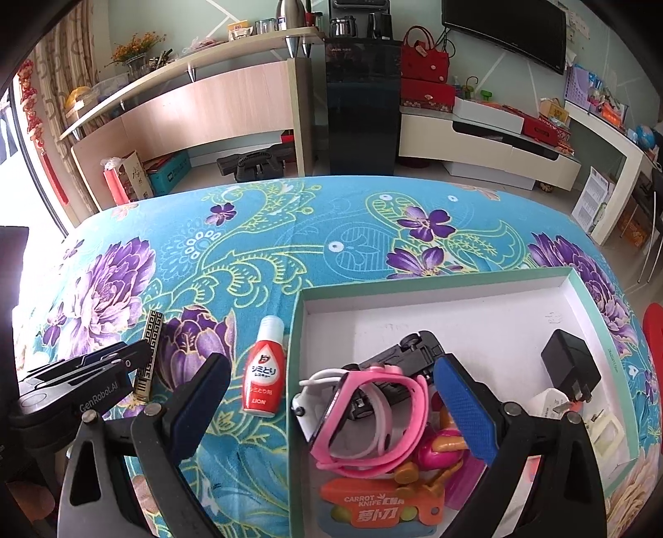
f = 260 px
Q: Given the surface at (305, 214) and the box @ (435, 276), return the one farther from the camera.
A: The surface at (305, 214), it's more distant.
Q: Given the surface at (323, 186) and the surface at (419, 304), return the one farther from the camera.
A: The surface at (323, 186), it's more distant.
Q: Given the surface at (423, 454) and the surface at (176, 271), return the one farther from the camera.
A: The surface at (176, 271), it's more distant.
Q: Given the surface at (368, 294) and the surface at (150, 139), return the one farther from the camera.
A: The surface at (150, 139), it's more distant.
